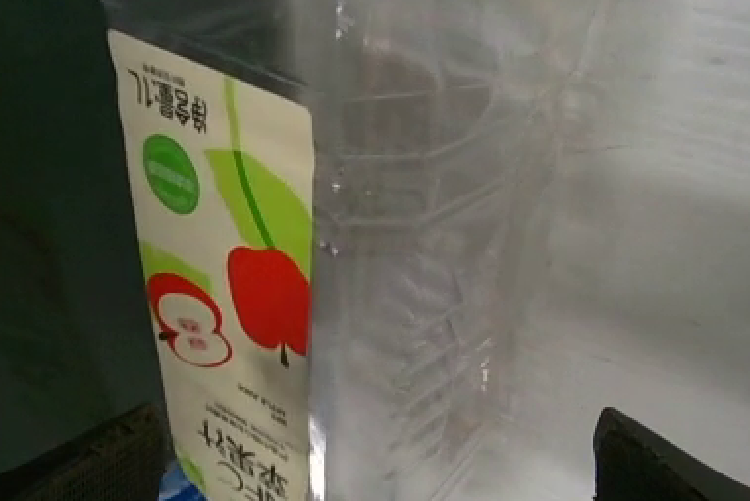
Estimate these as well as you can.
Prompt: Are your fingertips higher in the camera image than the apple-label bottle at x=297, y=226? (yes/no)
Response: No

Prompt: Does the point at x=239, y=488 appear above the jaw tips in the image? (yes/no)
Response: No

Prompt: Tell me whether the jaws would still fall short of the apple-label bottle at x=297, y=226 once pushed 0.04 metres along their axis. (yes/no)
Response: No

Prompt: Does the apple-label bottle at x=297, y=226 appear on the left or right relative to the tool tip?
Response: left

